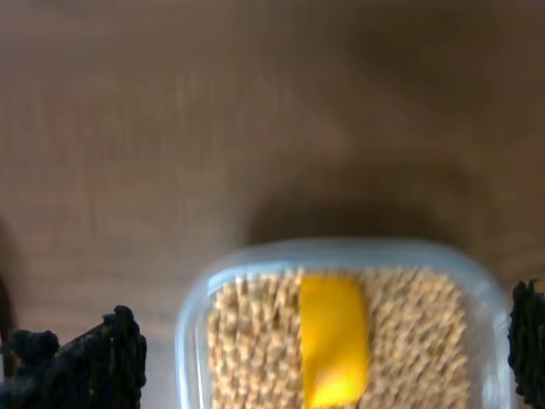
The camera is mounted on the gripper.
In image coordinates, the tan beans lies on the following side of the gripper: left.
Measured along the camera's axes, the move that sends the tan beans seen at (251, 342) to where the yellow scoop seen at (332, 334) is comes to 4.0 centimetres right, 1.2 centimetres up and 2.2 centimetres back.
